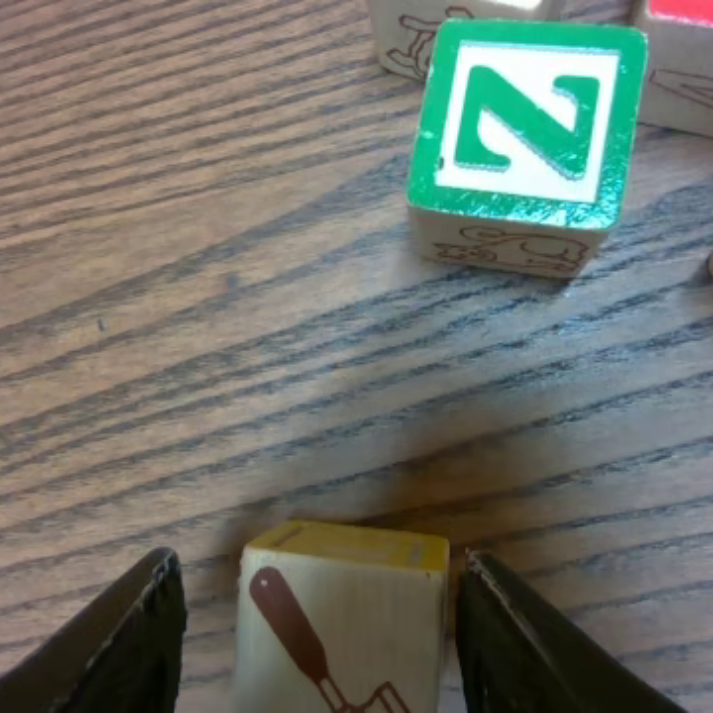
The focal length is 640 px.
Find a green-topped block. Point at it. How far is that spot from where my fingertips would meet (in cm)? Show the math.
Where the fingertips would meet: pixel (315, 589), depth ≈ 9.5 cm
Green-topped block: pixel (531, 96), depth ≈ 9.2 cm
Forward = object depth - fingertip depth = 9.2 - 9.5 = -0.3 cm
Right of the fingertips ≈ 3.1 cm
Down from the fingertips ≈ -7.2 cm
Distance = √(forward² + right² + down²) = √((-0.3)² + 3.1² + (-7.2)²) = 7.8 cm
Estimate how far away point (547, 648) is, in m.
0.065
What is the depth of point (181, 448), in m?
0.130
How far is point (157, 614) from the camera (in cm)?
8.3
